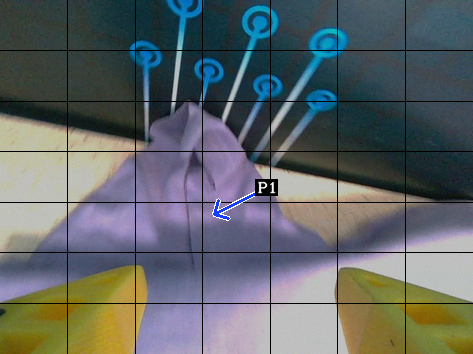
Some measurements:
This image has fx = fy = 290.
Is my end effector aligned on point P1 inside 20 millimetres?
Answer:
No.
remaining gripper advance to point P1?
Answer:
Estimated 119 millimetres.
